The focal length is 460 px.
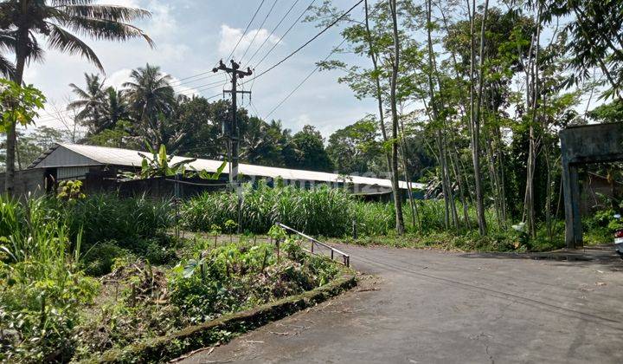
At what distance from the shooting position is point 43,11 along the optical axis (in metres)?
16.6

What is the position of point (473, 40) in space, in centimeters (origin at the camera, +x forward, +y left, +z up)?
(1453, -517, 450)

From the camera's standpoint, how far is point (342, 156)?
61781mm

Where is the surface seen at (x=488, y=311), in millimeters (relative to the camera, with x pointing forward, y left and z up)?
(6168, -2391, -1748)

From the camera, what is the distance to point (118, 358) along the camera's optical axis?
4191mm

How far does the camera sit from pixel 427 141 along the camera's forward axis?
19.0m

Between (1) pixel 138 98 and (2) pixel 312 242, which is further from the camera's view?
(1) pixel 138 98

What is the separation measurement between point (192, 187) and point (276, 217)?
21.2ft

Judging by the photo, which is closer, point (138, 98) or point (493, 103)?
point (493, 103)

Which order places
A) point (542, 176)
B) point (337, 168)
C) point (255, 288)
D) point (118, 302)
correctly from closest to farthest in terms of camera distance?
point (118, 302), point (255, 288), point (542, 176), point (337, 168)

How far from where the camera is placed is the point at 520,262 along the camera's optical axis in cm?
1098

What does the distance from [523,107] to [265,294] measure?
48.4 feet

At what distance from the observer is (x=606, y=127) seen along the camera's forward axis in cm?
1292

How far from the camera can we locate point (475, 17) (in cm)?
1594

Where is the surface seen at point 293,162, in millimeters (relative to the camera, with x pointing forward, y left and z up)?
(54031, 2100, 2305)

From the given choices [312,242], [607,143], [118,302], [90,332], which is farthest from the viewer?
[607,143]

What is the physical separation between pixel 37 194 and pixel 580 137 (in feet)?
65.0

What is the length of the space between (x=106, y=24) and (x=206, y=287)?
15531 mm

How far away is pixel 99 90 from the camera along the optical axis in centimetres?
4100

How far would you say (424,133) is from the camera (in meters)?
17.9

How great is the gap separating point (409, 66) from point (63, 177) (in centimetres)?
1517

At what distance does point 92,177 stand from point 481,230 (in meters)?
15.0

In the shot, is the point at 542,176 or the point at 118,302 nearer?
the point at 118,302
